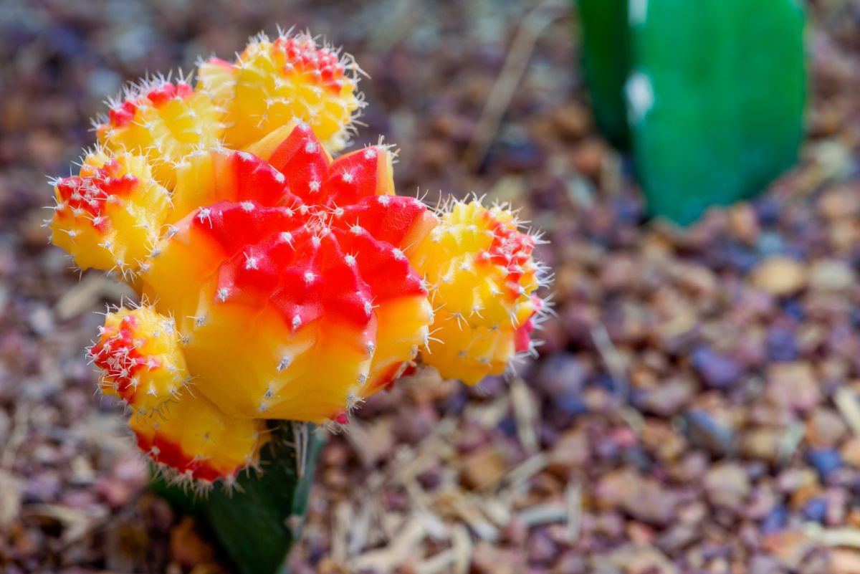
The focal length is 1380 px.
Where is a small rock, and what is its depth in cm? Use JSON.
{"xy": [636, 496], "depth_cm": 19.7}
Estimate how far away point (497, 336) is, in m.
0.150
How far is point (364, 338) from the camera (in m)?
0.139
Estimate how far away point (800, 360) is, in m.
0.218
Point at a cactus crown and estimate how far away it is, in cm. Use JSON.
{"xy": [276, 259], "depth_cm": 14.1}
